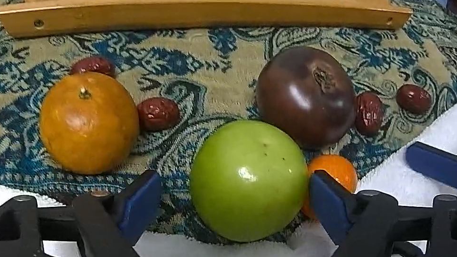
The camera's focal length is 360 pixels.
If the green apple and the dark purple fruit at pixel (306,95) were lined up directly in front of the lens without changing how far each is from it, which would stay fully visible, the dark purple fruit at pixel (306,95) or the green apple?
the green apple
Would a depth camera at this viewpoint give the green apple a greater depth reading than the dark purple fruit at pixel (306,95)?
no
